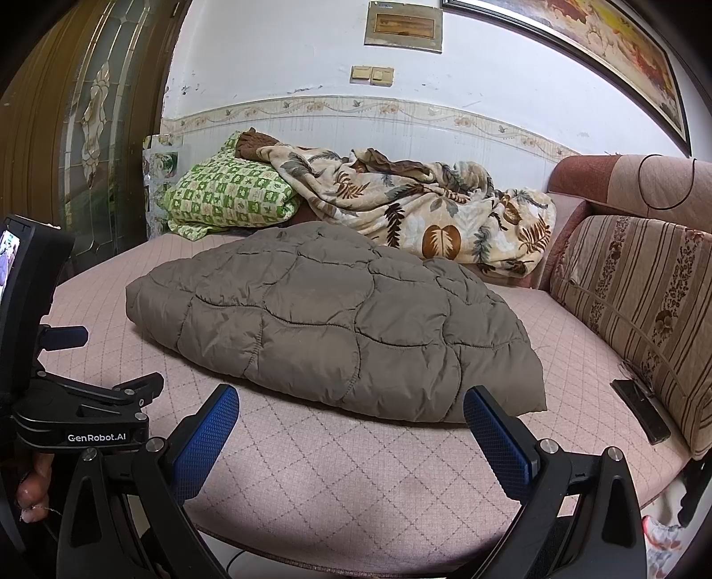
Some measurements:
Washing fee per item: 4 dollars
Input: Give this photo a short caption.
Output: Gripper facing a bed with bedding
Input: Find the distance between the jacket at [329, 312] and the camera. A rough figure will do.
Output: ~11 in
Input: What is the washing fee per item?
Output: 4 dollars
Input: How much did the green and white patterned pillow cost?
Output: Can't tell from the photo
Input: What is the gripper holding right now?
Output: Nothing, its jaws are open
